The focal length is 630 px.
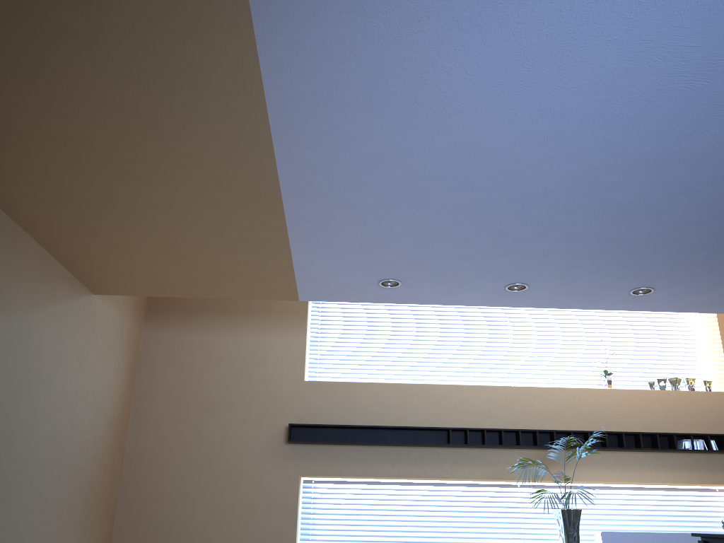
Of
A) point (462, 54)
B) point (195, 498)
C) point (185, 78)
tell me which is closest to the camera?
point (462, 54)

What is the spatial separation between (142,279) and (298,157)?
2785mm

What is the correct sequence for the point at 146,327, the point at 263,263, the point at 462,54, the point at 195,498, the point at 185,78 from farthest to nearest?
the point at 146,327 → the point at 195,498 → the point at 263,263 → the point at 185,78 → the point at 462,54

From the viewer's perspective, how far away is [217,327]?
805 cm

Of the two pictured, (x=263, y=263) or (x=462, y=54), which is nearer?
(x=462, y=54)

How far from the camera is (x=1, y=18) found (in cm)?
282

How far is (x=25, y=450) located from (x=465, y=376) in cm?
522

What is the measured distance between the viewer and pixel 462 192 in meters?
4.25

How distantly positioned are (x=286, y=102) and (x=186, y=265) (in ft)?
8.66

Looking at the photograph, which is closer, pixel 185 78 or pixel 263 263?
pixel 185 78

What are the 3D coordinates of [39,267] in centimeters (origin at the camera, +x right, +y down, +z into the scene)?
(-269, -17, 523)

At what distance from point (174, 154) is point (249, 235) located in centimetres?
120

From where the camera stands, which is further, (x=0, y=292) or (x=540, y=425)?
(x=540, y=425)

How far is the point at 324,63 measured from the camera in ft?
10.0

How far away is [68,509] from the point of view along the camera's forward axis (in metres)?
5.96

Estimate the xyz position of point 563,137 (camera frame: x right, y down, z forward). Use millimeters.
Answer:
(1164, -868, 3614)

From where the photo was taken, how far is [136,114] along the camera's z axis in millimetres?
3485

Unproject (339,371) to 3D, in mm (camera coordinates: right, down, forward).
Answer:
(-294, 1103, 8281)

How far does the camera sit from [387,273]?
5697mm

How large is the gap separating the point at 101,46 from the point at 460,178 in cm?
222

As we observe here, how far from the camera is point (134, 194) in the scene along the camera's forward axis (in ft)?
14.3

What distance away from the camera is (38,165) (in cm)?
401

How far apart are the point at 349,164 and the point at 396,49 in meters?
1.07
